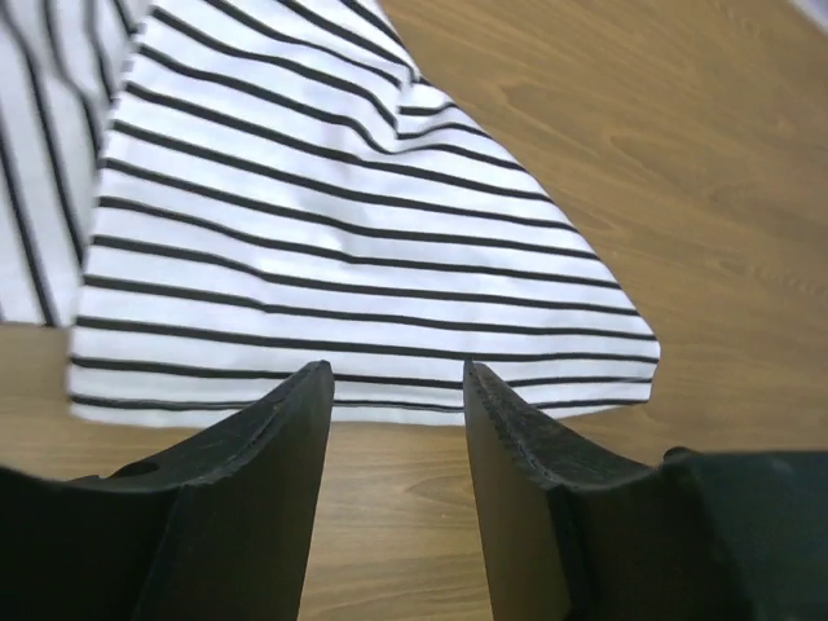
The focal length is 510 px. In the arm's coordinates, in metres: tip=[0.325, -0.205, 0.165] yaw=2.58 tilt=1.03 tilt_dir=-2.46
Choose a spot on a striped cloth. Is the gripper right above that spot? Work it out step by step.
Striped cloth: at (305, 206)
Going straight down, the gripper lands at: (285, 361)
Offset right in the picture ≈ 0.011 m
Offset up in the picture ≈ 0.085 m
Picture right, in the arm's axes = (cos(yaw), sin(yaw)) = (cos(2.58), sin(2.58)) = (-0.846, 0.533)
Picture up, in the arm's axes = (-sin(yaw), cos(yaw)) = (-0.533, -0.846)
Move = offset right × picture right + offset up × picture up = 0.011 × (-0.846, 0.533) + 0.085 × (-0.533, -0.846) = (-0.055, -0.066) m
Target = tip + move = (0.325, -0.205) + (-0.055, -0.066) = (0.270, -0.271) m
Length of the move = √((-0.055)² + (-0.066)²) = 0.086 m
Lined up (within 0.02 m)? 0.086 ≥ 0.02, so no
